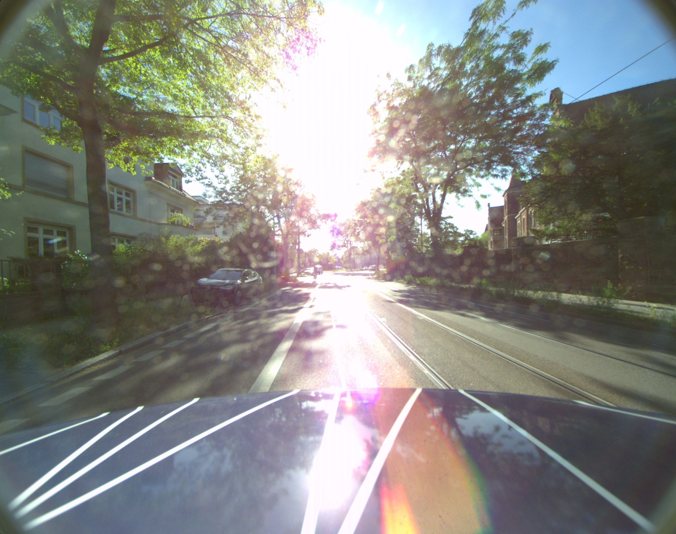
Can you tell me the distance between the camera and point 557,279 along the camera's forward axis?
35.3ft

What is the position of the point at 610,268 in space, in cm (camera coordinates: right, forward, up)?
(999, 876, 4)

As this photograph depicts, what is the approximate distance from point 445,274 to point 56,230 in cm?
2539

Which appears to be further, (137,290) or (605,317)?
(137,290)

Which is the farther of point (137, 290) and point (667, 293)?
point (137, 290)

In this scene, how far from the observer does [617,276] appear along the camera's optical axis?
28.0 ft

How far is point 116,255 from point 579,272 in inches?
872

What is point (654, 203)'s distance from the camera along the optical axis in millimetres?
11341

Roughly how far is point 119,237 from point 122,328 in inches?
536

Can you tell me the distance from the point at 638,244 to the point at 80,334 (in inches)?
634

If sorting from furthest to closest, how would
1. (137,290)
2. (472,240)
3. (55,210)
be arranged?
(472,240)
(55,210)
(137,290)

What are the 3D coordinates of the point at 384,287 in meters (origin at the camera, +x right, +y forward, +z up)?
(3.53, 18.60, -1.39)

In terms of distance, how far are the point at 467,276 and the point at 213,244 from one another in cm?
2203

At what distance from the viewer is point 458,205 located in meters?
18.6

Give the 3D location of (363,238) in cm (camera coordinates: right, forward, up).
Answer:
(445, 4275, 564)

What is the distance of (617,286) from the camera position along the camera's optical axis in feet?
28.0

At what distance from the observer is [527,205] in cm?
1576

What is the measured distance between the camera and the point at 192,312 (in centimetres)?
760

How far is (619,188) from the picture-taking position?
434 inches

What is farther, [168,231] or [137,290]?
[168,231]

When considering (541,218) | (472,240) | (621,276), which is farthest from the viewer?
(472,240)

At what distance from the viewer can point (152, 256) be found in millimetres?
11015

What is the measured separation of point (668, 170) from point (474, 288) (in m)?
9.66
